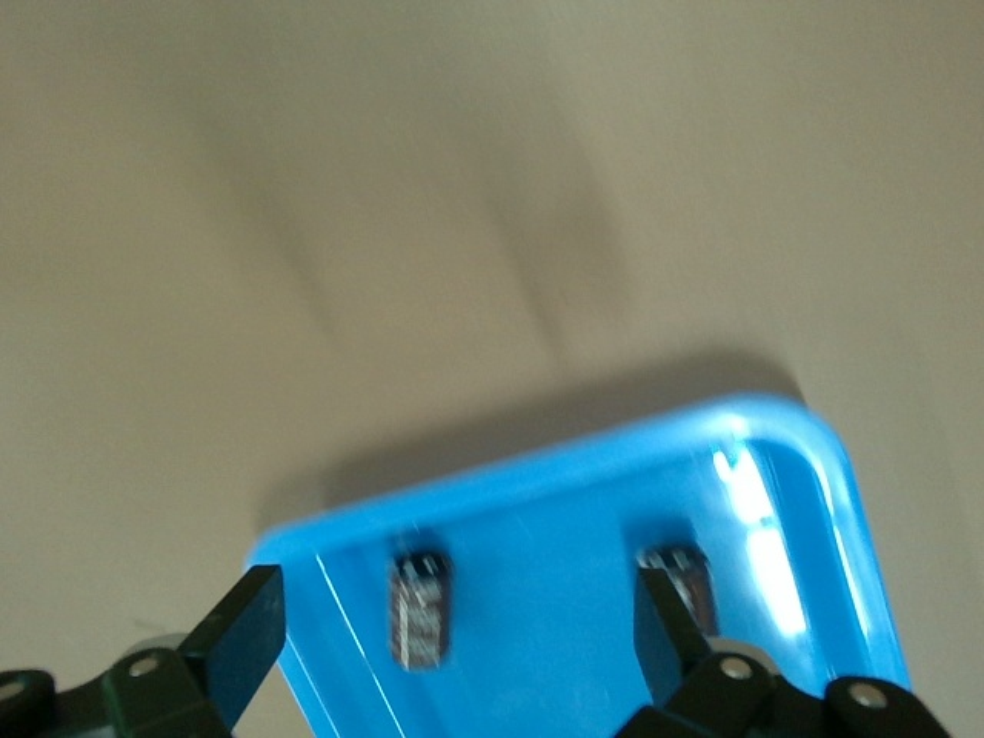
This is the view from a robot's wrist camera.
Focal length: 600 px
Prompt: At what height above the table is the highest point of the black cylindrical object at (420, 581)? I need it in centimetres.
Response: Roughly 3.3 cm.

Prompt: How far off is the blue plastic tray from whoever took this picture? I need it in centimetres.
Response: Roughly 27.1 cm.

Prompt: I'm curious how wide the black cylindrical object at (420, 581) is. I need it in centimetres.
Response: Roughly 2.6 cm.

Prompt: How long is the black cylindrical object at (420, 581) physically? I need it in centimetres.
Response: Roughly 5.0 cm.

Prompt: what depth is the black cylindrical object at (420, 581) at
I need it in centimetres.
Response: Roughly 26.1 cm.

